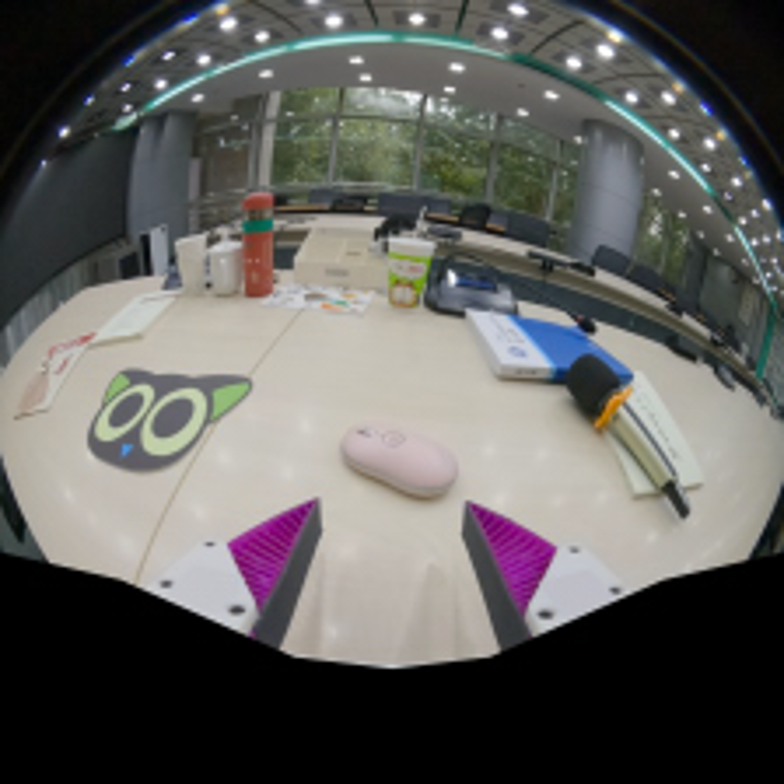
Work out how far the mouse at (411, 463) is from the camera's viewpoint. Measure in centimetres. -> Approximately 24.6 centimetres.
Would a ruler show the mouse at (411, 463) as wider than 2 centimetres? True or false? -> True.
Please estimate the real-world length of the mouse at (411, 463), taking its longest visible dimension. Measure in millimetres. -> Approximately 100 millimetres.
